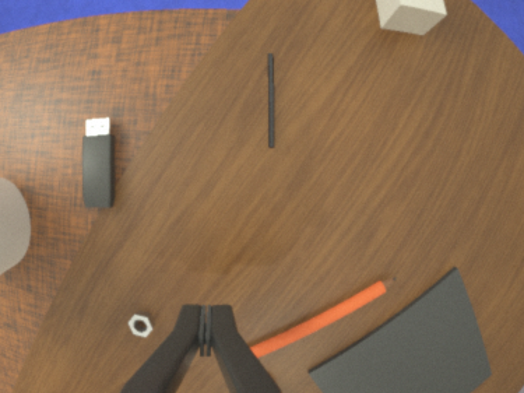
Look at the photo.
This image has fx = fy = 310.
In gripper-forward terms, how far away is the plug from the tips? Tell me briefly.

1.6 inches forward.

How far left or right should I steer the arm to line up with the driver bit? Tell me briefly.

Looks like 1.3 inches to the right.

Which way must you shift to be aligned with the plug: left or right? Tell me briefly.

Left, judging by the image.

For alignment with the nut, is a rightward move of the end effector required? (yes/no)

No.

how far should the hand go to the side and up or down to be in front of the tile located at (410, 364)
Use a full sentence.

The offset is 4.8 inches to the right and 2.0 inches down.

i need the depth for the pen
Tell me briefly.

Approximately 6.0 inches.

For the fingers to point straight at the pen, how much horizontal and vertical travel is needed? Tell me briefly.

Correction is 2.4 inches to the right and 0.6 inches down.

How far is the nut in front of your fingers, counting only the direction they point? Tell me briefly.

0.9 inches ahead.

